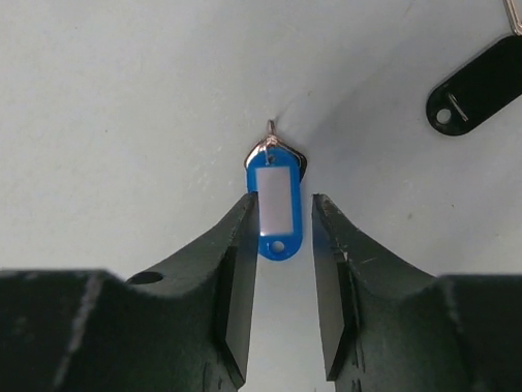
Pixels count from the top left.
> To shift the view from the blue-tagged key @ (x=275, y=166) toward the black tag @ (x=502, y=72), should the camera pan right or left?
Right.
> Suppose a bug flipped the camera feed horizontally. Would the black tag @ (x=502, y=72) then show up to the right or left of the blue-tagged key @ (x=275, y=166)?
Left.
> Pulling a blind down over this picture from the top, which disappears first: the blue-tagged key @ (x=275, y=166) or the black tag @ (x=502, y=72)?
The black tag.
